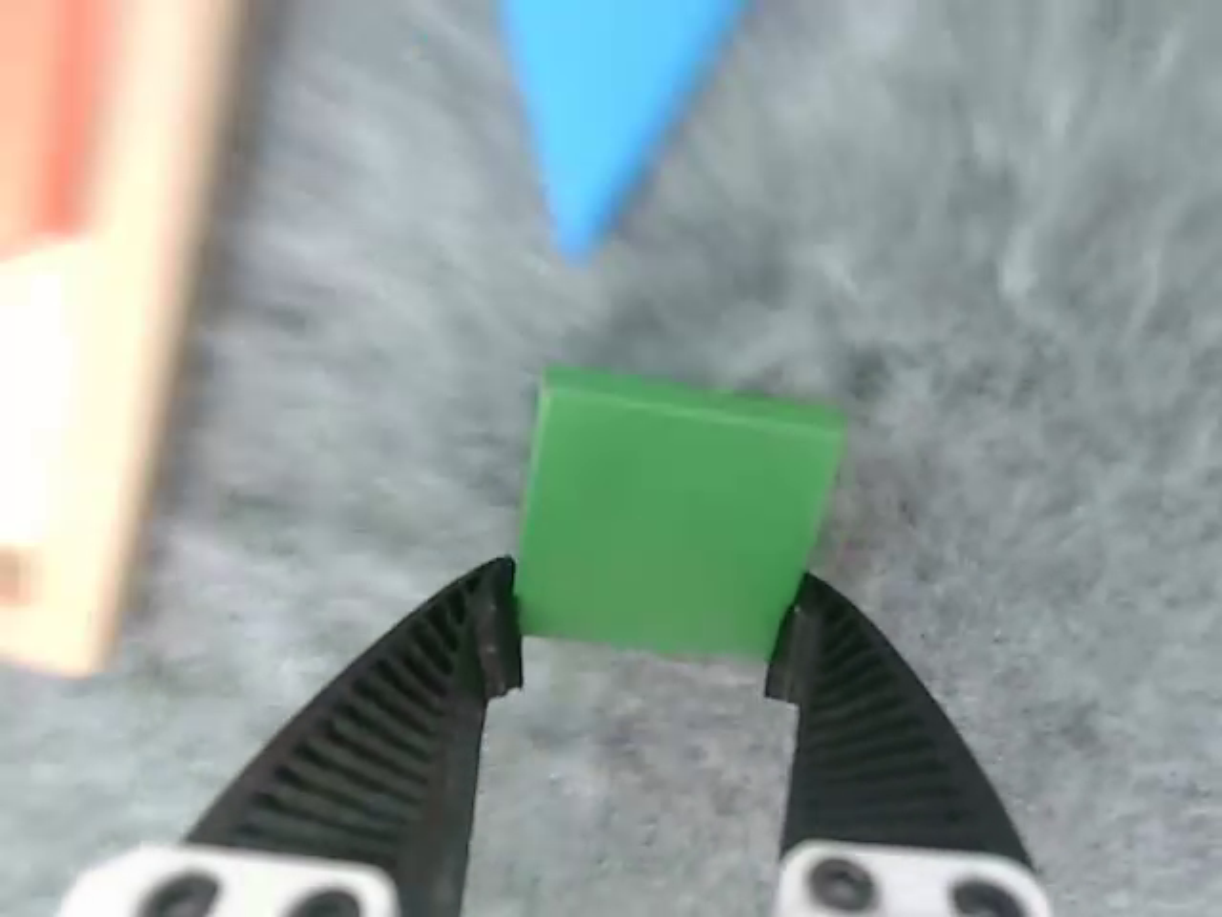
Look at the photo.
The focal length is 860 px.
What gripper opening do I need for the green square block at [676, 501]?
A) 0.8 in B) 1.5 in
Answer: B) 1.5 in
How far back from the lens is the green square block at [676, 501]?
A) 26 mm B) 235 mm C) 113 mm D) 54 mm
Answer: C) 113 mm
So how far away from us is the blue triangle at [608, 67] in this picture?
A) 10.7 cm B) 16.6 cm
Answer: A) 10.7 cm
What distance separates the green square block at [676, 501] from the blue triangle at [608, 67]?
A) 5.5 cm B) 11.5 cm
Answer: A) 5.5 cm
